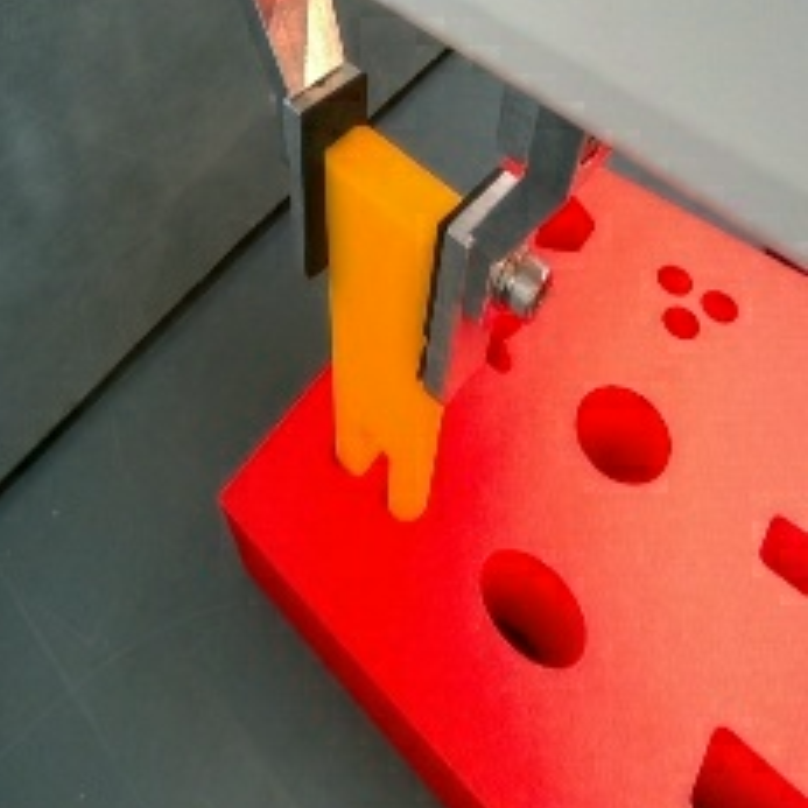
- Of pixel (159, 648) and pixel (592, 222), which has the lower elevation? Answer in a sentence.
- Pixel (159, 648) is lower.
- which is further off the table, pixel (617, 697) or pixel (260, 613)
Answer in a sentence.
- Pixel (617, 697) is higher.
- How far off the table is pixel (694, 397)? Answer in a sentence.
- Its height is 4.9 centimeters.
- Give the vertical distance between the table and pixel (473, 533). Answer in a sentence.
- It's 4.9 centimeters up.
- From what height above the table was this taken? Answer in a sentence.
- It's 23.8 centimeters up.
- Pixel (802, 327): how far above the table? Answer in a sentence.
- It's 4.8 centimeters up.
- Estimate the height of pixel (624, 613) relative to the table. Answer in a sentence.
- It's 4.9 centimeters up.
